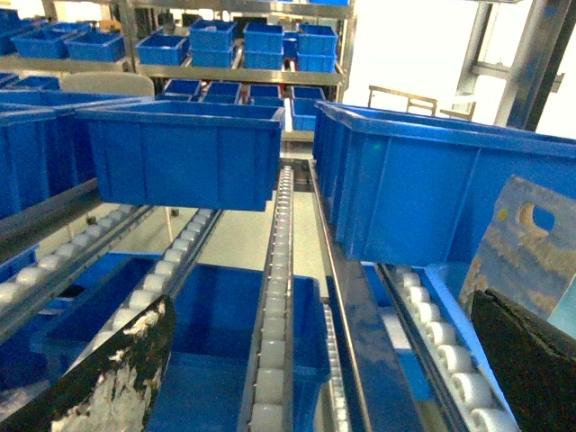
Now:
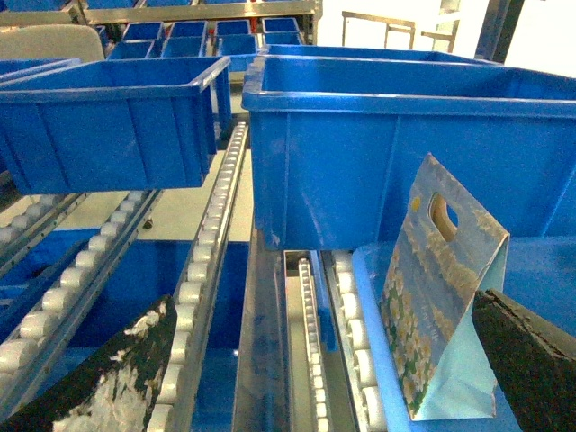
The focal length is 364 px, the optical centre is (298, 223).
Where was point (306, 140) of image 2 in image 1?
[399, 162]
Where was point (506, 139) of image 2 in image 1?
[564, 179]
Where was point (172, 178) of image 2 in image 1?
[241, 200]
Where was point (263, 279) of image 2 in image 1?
[349, 280]
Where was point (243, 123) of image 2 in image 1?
[289, 167]
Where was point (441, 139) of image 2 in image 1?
[510, 172]
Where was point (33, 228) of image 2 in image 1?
[114, 229]
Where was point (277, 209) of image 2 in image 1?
[363, 221]
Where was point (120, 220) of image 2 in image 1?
[194, 230]
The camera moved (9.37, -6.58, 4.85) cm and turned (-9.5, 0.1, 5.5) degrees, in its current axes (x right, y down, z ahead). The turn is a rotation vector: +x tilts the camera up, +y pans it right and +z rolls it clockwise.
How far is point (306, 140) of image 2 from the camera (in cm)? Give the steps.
In image 1: (399, 162)
Lens distortion: small
With the camera's turn undone = (399, 162) rotated by (9.5, -0.1, -5.5) degrees = (393, 88)
Shift in x = 393 - 306 = 87 px
Pixels from centre = 393 - 298 = 95 px
Depth = (focal length · move right - pixels from centre · move ahead) / shift = (364 · 9.37 - 95 · 4.85) / 87 = (3410.68 - 460.75) / 87 = 2949.93 / 87 = 33.9 cm
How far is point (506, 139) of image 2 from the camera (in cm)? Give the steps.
In image 1: (564, 179)
Lens distortion: small
With the camera's turn undone = (564, 179) rotated by (9.5, -0.1, -5.5) degrees = (565, 89)
Shift in x = 565 - 506 = 59 px
Pixels from centre = 565 - 298 = 267 px
Depth = (focal length · move right - pixels from centre · move ahead) / shift = (364 · 9.37 - 267 · 4.85) / 59 = (3410.68 - 1294.95) / 59 = 2115.73 / 59 = 35.9 cm
